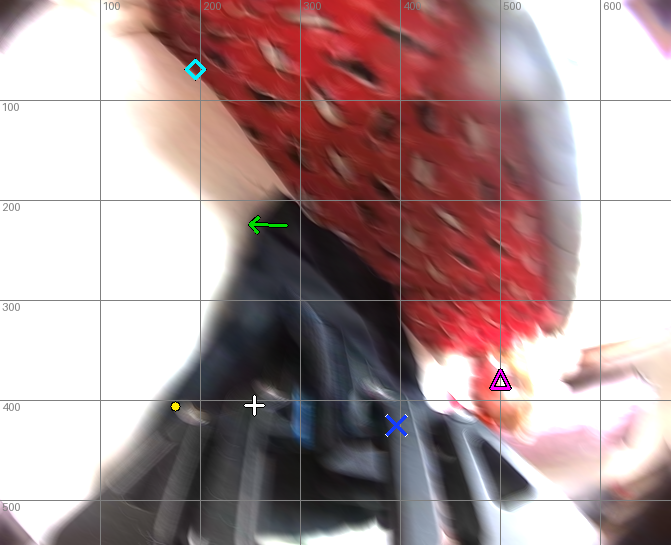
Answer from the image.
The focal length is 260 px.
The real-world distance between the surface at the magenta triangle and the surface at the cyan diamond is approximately 43.3 inches.
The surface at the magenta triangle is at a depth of 27.6 inches.
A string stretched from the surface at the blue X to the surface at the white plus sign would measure 1.7 inches.
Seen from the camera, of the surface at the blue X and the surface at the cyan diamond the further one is the surface at the cyan diamond.
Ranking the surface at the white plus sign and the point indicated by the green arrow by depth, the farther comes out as the point indicated by the green arrow.
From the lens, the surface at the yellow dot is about 5.5 inches away.
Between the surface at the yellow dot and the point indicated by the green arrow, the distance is 6.5 inches.
